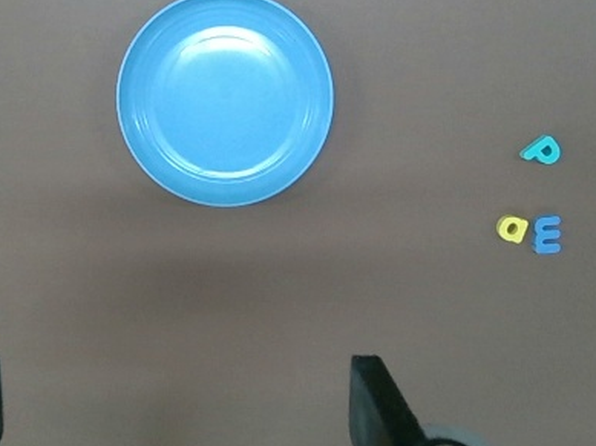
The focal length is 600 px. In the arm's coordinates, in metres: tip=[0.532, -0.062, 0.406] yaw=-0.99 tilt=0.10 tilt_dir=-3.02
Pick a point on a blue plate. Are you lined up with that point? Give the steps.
Blue plate: at (225, 98)
Where the gripper would land: (222, 135)
Error right in the picture ~ 0.004 m
Error up in the picture ~ 0.033 m
Picture right, in the arm's axes = (cos(yaw), sin(yaw)) = (cos(-0.99), sin(-0.99)) = (0.549, -0.836)
Picture up, in the arm's axes = (-sin(yaw), cos(yaw)) = (0.836, 0.549)
Move = error right * picture right + error up * picture up = 0.004 * (0.549, -0.836) + 0.033 * (0.836, 0.549) = (0.030, 0.015) m
Target = tip + move = (0.532, -0.062) + (0.030, 0.015) = (0.562, -0.047) m
Length of the move = sqrt(0.030**2 + 0.015**2) = 0.034 m
Lined up (within 0.02 m)? 0.034 >= 0.02, so no
